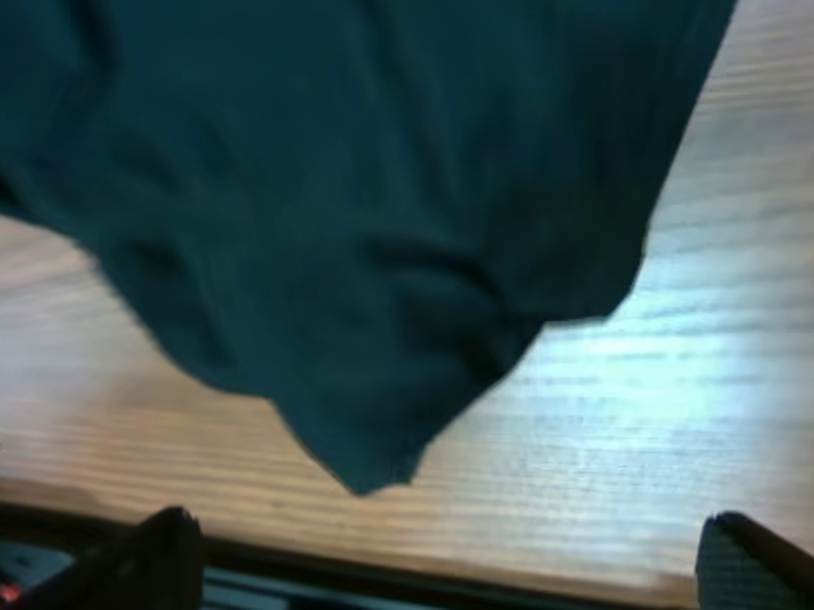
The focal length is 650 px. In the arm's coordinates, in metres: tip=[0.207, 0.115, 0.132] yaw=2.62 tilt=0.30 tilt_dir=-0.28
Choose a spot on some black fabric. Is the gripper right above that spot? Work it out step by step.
Black fabric: pixel (341, 137)
Going straight down, the gripper lands at: (575, 220)
Offset right in the image: about -0.080 m
Offset up in the image: about 0.021 m
Image right, in the arm's axes = (cos(yaw), sin(yaw)) = (cos(2.62), sin(2.62)) = (-0.867, 0.498)
Image up, in the arm's axes = (-sin(yaw), cos(yaw)) = (-0.498, -0.867)
Move = offset right * image right + offset up * image up = -0.080 * (-0.867, 0.498) + 0.021 * (-0.498, -0.867) = (0.059, -0.058) m
Goal = tip + move = (0.207, 0.115) + (0.059, -0.058) = (0.266, 0.057) m
Distance to move = sqrt(0.059^2 + (-0.058)^2) = 0.083 m
Lined up (within 0.02 m)? 0.083 >= 0.02, so no
